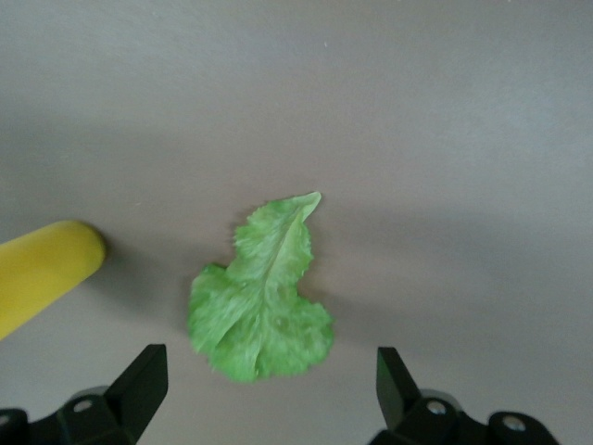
Would taping a card over the left half of the image leave the yellow squeeze bottle @ <48, 260> mostly uncovered?
no

The arm must reach the yellow squeeze bottle @ <48, 260>, starting from the leaf; which direction across the image is that, right or left?
left

